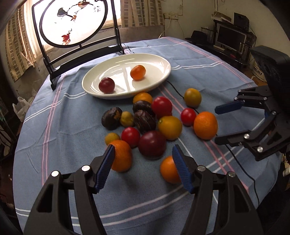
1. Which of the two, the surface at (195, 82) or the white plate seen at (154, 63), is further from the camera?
the white plate seen at (154, 63)
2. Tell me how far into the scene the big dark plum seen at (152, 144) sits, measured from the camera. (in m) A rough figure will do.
about 0.14 m
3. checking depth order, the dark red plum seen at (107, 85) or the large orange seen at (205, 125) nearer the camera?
the large orange
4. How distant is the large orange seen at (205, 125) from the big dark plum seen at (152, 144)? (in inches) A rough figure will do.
about 3 in
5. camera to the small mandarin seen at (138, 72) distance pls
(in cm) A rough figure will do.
about 26 cm
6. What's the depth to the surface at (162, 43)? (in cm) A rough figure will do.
about 56 cm
